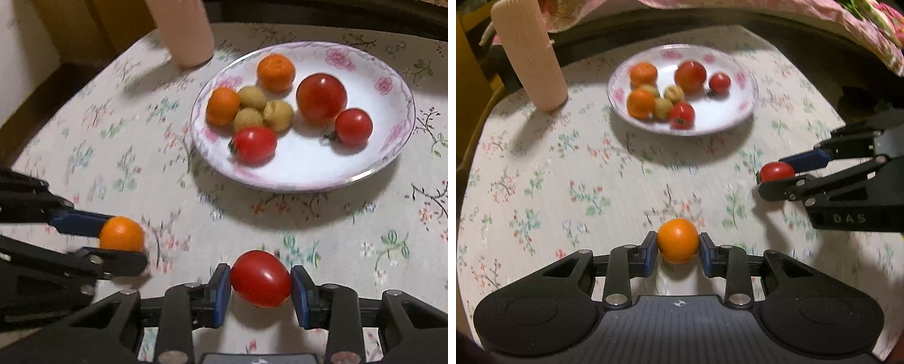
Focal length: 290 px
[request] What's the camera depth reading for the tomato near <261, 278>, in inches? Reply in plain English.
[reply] Estimated at 5.0 in.
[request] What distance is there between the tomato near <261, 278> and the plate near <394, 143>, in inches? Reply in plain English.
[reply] Estimated: 5.2 in.
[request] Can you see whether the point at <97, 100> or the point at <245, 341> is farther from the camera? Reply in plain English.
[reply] The point at <97, 100> is further away.
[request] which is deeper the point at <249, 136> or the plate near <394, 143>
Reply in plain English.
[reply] I'd go with the point at <249, 136>.
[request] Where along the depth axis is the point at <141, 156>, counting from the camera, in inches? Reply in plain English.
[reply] That's 11.1 in.
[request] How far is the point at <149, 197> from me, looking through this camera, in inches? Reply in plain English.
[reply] It's roughly 9.8 in from the lens.
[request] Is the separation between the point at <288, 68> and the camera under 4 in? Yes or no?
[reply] no
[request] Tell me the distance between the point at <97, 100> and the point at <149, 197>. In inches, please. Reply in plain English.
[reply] Approximately 8.2 in.
